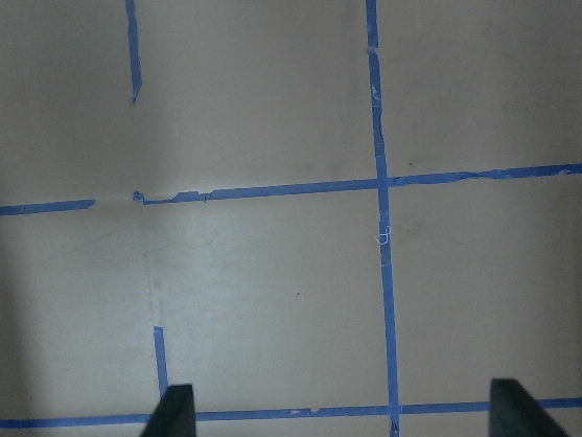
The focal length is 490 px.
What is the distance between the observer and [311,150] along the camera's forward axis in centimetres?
49.7

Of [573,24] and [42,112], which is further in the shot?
[42,112]

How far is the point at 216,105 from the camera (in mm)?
502

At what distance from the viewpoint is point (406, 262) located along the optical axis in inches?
19.61

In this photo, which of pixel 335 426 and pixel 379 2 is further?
pixel 335 426

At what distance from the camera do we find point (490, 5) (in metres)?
0.468

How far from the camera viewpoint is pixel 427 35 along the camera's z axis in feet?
1.562

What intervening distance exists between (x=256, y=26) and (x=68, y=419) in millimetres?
473

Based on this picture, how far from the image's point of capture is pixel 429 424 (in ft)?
1.676

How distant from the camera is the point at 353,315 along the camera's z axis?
20.00 inches

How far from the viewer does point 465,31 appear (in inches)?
18.60

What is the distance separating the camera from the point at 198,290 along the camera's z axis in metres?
0.521

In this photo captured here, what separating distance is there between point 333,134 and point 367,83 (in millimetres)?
60

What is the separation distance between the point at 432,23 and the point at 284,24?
14.6 centimetres

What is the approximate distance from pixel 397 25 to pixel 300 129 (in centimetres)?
13.9

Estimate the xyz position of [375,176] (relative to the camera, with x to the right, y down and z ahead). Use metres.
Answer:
(0.086, -0.043, 0.493)

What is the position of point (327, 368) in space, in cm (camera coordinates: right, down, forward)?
(3.9, 15.9, 51.6)

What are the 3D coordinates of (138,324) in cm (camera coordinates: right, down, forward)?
(-16.5, 11.5, 53.1)

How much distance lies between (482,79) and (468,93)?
1.8 centimetres

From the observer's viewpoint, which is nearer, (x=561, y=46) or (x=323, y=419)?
(x=561, y=46)

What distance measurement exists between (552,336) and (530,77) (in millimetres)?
262
